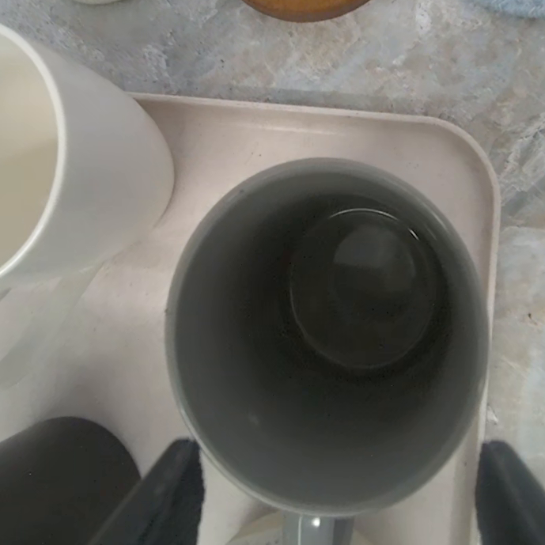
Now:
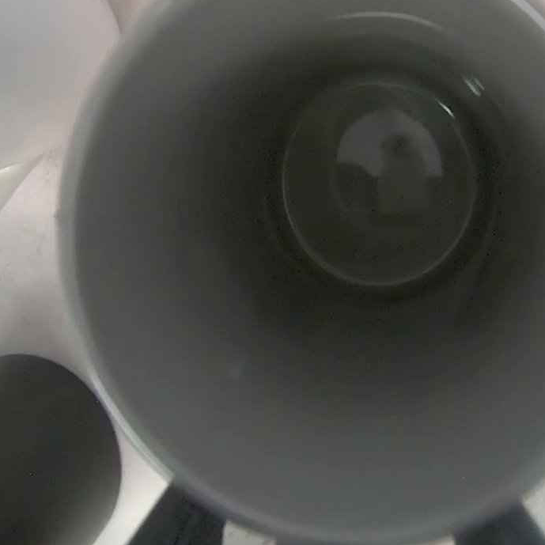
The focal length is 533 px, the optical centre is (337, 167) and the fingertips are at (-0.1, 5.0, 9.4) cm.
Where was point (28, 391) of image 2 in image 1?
[75, 447]
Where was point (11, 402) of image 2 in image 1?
[63, 454]
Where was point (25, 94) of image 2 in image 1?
[113, 213]
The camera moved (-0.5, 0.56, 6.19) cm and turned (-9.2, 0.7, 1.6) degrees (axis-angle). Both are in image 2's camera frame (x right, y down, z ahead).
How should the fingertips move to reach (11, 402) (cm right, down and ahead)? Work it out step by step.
In image 1: (63, 454)
Lens distortion: small
Corrected for the turn = (63, 454) rotated by (9.2, -0.7, -1.6) degrees = (81, 360)
Parallax in x = 81 - 11 = 70 px
Pixels from centre = 81 - 337 = -256 px
Depth = (focal length * move right - pixels from centre * move ahead) / parallax = (533 * (-0.5) - (-256) * 6.19) / 70 = (-266.5 - (-1584.64)) / 70 = 1318.14 / 70 = 18.8 cm
Right of the camera ≈ -11.5 cm
Down from the camera ≈ 7.7 cm
From the fingertips = (right, down, depth) - fingertips = (-11.5, 7.7, 18.8) - (-0.1, 5.0, 9.4) = (-11.4, 2.7, 9.4) cm
If I closed now, would that point be between the fingertips? no
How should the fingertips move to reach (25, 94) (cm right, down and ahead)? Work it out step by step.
In image 1: (113, 213)
Lens distortion: small
Corrected for the turn = (113, 213) rotated by (9.2, -0.7, -1.6) degrees = (106, 134)
Parallax in x = 106 - 25 = 81 px
Pixels from centre = 106 - 337 = -231 px
Depth = (focal length * move right - pixels from centre * move ahead) / parallax = (533 * (-0.5) - (-231) * 6.19) / 81 = (-266.5 - (-1429.89)) / 81 = 1163.39 / 81 = 14.4 cm
Right of the camera ≈ -8.4 cm
Down from the camera ≈ -1.8 cm
From the fingertips = (right, down, depth) - fingertips = (-8.4, -1.8, 14.4) - (-0.1, 5.0, 9.4) = (-8.3, -6.8, 5.0) cm
If I closed now, would that point be between the fingertips? no
